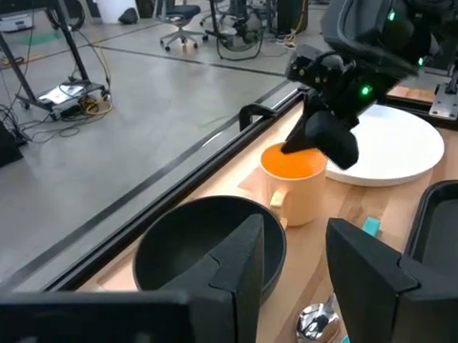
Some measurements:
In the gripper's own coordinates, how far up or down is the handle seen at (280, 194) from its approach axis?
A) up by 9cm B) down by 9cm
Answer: B
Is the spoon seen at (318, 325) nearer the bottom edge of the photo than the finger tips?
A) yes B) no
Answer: A
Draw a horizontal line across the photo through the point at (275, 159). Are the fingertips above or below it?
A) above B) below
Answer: B
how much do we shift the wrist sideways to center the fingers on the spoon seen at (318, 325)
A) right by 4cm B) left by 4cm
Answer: A
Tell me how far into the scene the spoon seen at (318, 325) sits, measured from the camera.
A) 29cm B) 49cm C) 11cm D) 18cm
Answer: A
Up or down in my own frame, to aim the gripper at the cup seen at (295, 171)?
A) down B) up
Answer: A
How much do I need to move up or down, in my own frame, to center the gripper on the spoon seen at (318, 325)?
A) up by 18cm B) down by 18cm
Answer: B
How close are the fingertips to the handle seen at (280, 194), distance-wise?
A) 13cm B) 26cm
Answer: B
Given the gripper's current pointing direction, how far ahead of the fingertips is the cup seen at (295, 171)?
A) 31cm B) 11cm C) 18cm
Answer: A
